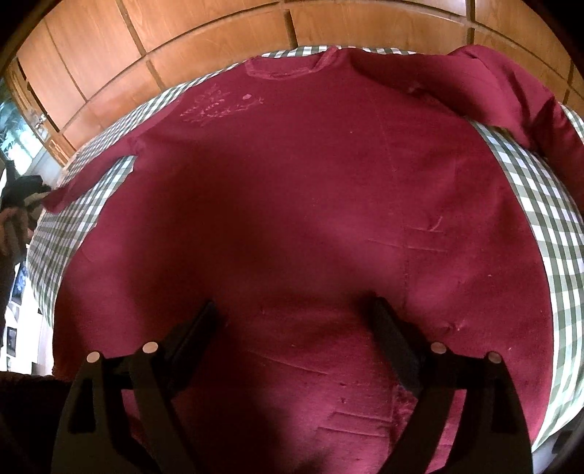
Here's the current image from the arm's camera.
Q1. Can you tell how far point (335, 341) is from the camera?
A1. I'd estimate 0.101 m.

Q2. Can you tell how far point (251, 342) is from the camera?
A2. I'd estimate 0.107 m.

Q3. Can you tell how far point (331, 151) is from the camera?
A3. I'd estimate 0.160 m.

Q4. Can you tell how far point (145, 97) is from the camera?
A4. I'd estimate 0.497 m.

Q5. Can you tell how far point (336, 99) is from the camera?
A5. I'd estimate 0.197 m.

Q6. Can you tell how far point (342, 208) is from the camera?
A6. I'd estimate 0.135 m.

